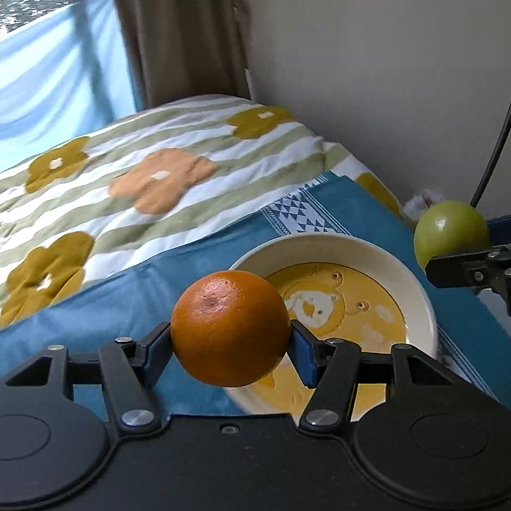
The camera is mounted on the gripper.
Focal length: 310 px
(1) Ignore everything else; how wide is the orange?
Solution: 52 mm.
(2) what depth is the orange at
Solution: 122 mm.
